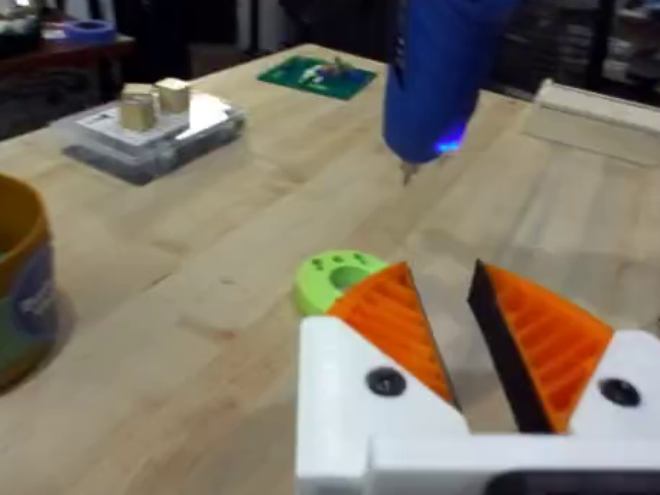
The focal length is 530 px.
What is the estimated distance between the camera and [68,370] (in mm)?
333

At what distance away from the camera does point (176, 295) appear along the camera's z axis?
0.403 m

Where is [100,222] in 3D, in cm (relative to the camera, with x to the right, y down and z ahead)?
(-20.2, -2.2, 45.9)

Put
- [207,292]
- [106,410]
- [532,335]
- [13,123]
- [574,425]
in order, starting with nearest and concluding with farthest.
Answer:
[574,425] < [532,335] < [106,410] < [207,292] < [13,123]

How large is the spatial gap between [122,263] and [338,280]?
0.175 m

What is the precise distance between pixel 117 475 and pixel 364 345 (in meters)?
0.244

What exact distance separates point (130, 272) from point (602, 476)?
0.395 m

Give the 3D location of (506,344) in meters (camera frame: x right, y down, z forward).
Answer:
(0.040, 0.022, 0.121)

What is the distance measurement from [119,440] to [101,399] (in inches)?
1.29

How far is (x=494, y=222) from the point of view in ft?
1.818

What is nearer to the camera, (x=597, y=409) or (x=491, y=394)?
(x=597, y=409)

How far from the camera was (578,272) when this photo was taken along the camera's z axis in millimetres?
503

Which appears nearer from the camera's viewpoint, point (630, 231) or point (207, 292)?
point (207, 292)

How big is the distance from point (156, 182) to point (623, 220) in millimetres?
506

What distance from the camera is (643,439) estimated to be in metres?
0.081

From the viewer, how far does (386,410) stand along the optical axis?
0.085 m

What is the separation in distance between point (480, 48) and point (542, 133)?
20.31 inches

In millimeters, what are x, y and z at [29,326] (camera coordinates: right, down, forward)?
(-179, 47, 309)

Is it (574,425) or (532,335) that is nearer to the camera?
(574,425)

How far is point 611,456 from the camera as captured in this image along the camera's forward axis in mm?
75

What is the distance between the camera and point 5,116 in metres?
2.225

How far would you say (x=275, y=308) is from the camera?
407 mm

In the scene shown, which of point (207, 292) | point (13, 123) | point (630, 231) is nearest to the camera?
point (207, 292)
